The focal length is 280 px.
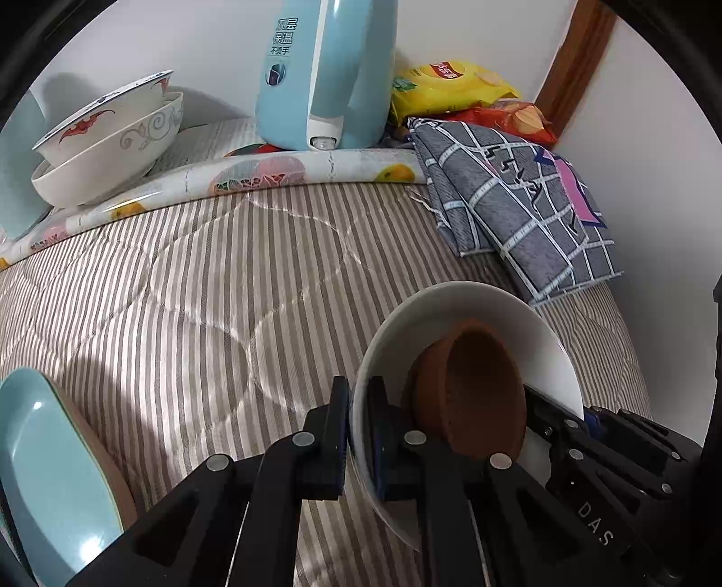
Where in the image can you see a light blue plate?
(40, 470)

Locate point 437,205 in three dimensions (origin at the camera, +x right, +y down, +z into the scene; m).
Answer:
(0.069, -0.093, 0.218)

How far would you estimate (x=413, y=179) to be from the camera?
0.233m

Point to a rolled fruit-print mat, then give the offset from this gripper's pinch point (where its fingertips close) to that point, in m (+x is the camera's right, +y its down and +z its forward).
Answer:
[253,176], offset (-0.082, -0.144, 0.061)

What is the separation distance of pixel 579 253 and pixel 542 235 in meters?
0.143

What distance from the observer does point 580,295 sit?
232 millimetres

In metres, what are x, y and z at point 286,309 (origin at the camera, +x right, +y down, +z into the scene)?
(-0.043, -0.002, 0.165)

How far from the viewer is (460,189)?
0.621 ft

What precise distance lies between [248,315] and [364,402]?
0.329ft

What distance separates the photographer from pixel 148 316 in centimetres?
14.5

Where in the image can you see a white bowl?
[456,311]

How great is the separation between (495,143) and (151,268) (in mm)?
314

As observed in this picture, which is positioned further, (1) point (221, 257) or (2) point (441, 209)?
(2) point (441, 209)

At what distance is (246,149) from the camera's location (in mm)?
242

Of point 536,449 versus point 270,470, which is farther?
point 536,449

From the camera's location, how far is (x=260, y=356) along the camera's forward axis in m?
0.149

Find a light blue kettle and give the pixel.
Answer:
[325,72]

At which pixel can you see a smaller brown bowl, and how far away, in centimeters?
[474, 388], 12.5 centimeters

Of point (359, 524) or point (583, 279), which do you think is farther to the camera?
point (583, 279)

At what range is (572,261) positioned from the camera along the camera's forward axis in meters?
0.232

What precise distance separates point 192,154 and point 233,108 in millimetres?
114

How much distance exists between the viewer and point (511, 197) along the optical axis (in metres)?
0.167
